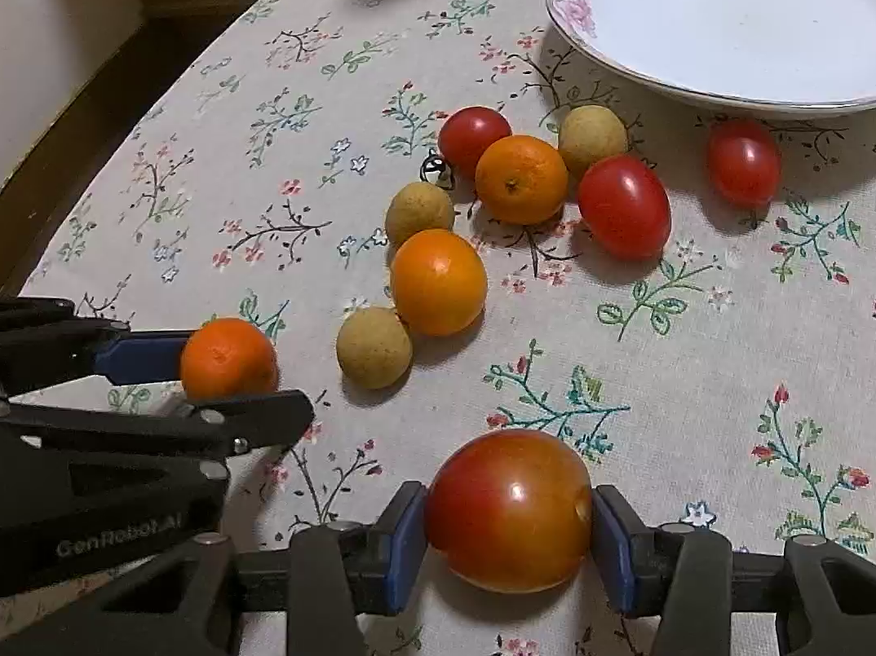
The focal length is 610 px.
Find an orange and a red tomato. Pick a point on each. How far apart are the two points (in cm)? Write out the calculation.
Orange: pixel (439, 275), depth: about 18.3 cm
Red tomato: pixel (624, 204), depth: about 18.0 cm
Offset in the image plane: about 6.0 cm
Depth offset = 18.3 - 18.0 = 0.3 cm
Total distance = sqrt(offset in the image plane^2 + depth offset^2) = sqrt(6.0^2 + 0.3^2) = 6.0 cm
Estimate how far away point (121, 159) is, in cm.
30.8
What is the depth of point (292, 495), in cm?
19.1
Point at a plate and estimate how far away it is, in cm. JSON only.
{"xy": [719, 2], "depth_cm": 23.7}
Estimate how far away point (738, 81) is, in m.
0.213
